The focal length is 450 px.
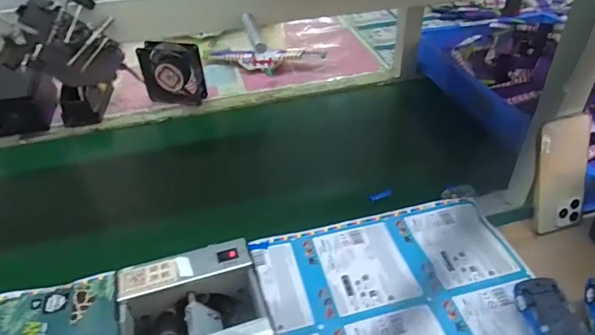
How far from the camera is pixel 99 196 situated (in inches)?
36.93

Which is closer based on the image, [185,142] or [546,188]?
[546,188]

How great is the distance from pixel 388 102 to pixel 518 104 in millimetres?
299

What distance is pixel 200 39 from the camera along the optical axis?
1193mm

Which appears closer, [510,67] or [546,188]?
[546,188]

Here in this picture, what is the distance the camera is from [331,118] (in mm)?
1023

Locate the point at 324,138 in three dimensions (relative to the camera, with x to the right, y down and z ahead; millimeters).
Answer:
(63, -66, 1028)

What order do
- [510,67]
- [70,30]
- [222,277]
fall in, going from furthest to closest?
1. [510,67]
2. [222,277]
3. [70,30]

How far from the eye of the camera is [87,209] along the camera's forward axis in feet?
3.11

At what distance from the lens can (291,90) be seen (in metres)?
1.00

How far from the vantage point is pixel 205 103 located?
98.1 centimetres

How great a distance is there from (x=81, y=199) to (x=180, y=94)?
298 mm

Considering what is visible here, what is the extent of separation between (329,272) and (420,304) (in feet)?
0.41

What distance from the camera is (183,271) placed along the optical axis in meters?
0.42

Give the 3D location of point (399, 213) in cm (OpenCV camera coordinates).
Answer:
(15.5, 7.0, 67.4)

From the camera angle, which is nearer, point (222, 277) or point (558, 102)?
point (222, 277)

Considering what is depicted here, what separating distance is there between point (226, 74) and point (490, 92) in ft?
1.93

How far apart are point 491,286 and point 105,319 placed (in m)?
0.49

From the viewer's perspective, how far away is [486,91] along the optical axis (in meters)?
0.84

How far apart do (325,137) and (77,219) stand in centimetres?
55.9

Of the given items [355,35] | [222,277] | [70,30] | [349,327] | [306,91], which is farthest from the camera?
[355,35]

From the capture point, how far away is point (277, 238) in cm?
64.7

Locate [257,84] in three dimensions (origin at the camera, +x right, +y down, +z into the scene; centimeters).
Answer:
(-9.0, -18.7, 102.6)
